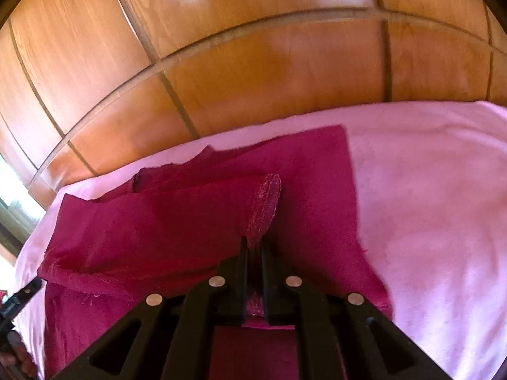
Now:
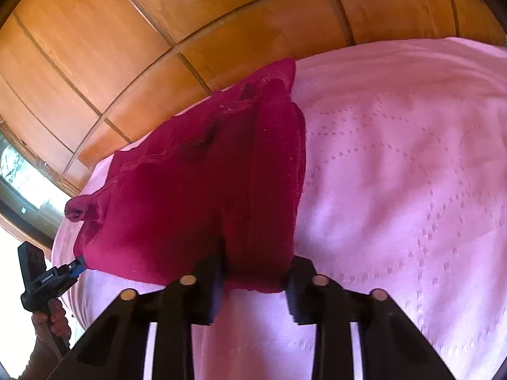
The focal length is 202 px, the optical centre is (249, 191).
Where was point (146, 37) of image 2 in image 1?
[122, 43]
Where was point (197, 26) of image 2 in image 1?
[192, 37]
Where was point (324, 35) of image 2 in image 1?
[359, 80]
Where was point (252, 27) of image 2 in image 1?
[270, 52]
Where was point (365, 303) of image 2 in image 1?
on the gripper
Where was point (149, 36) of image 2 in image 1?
[126, 42]
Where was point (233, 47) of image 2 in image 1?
[238, 75]
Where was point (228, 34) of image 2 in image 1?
[235, 56]
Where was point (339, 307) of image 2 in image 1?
on the gripper
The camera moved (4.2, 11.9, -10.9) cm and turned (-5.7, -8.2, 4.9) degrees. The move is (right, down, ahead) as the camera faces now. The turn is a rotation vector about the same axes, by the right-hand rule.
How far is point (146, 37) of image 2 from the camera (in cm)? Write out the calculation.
Same point in image 1: (122, 43)
Lens distortion: too large to triangulate
Estimated depth ≈ 35.2 cm
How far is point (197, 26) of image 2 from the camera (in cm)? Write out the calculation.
Same point in image 1: (192, 37)
Lens distortion: too large to triangulate
Estimated depth ≈ 34.4 cm
